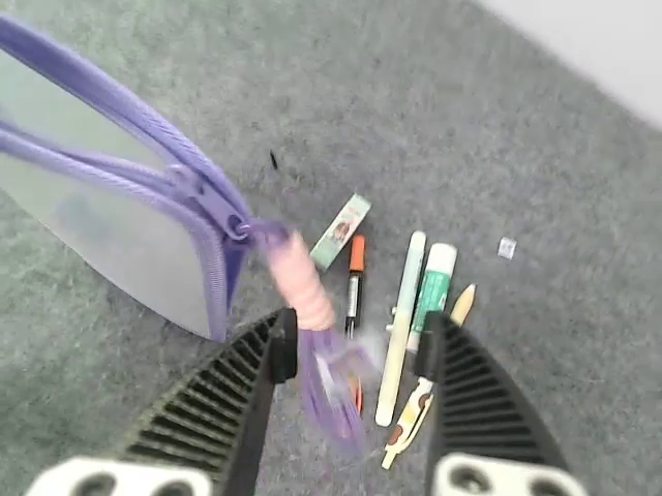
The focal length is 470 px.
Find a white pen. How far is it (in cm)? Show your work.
Pixel: (403, 310)
Edges: (381, 426), (418, 232)
Apparent size = sqrt((418 - 381)^2 + (426 - 232)^2) = 197 px
Actual size ≈ 14.4 cm
Depth = focal length * actual size / apparent size = 470 * 14.4 / 197 = 34.4 cm
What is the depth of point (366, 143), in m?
0.383
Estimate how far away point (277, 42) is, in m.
0.398
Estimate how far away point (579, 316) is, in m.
0.363
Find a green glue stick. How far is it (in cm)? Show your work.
Pixel: (442, 255)
Edges: (419, 295), (445, 302)
Apparent size = sqrt((445 - 419)^2 + (302 - 295)^2) = 27 px
Actual size ≈ 1.9 cm
Depth = focal length * actual size / apparent size = 470 * 1.9 / 27 = 33.1 cm
